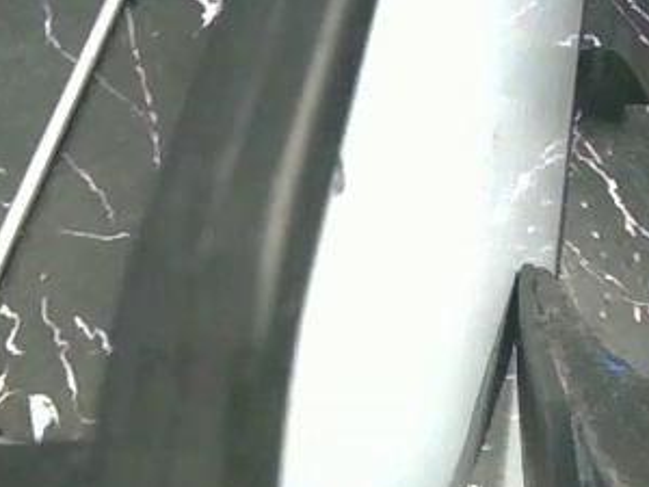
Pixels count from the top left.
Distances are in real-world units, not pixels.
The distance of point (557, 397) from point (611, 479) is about 2.7cm.
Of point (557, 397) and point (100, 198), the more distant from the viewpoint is point (100, 198).
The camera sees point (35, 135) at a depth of 26.6cm.
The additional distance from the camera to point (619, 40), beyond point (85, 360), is 7.5cm.
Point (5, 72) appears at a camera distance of 27.2cm.
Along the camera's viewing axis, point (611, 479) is 6.5cm out.
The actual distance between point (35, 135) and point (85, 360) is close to 6.5cm.
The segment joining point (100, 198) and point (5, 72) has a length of 4.6cm.
